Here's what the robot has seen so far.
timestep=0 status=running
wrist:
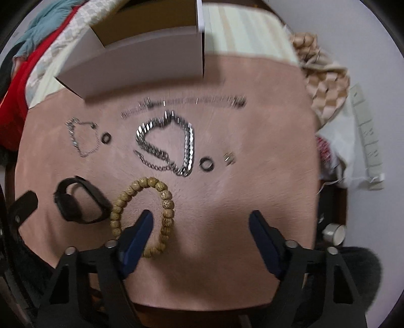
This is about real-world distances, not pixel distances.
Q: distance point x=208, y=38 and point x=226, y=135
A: 16.9 centimetres
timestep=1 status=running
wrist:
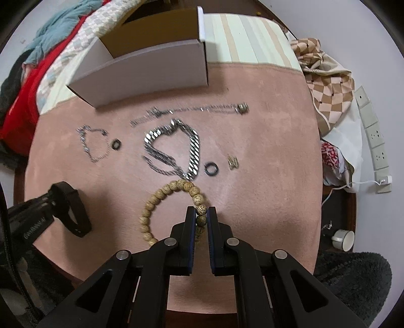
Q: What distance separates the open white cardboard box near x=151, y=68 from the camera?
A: 13.6 centimetres
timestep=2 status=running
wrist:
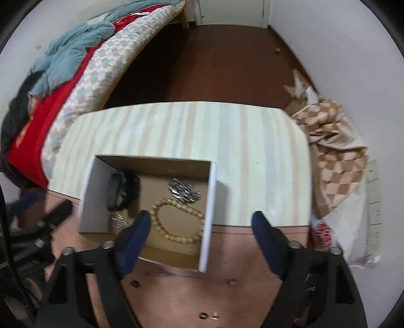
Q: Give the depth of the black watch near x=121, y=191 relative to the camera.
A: 19.5 centimetres
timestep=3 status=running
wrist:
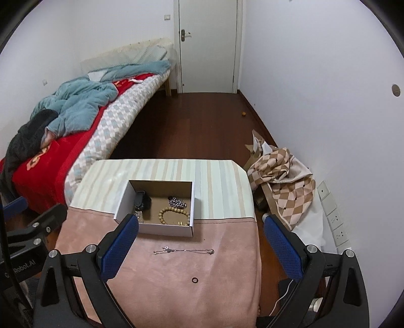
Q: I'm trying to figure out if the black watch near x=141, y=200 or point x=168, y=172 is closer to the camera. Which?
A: the black watch near x=141, y=200
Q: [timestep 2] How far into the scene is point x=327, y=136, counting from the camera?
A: 43.6 centimetres
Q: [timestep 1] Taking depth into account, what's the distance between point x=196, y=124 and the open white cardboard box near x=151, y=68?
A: 8.3 centimetres
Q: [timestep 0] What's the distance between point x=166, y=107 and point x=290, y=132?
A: 14.1 centimetres
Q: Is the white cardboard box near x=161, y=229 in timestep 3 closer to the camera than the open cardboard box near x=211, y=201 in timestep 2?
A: no
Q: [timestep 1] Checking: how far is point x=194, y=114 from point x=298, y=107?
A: 13.2 centimetres
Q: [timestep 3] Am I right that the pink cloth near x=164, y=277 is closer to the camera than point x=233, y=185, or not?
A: yes
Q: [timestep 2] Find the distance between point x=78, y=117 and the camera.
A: 32.7 centimetres
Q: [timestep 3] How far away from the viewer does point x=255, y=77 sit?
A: 142.0 centimetres
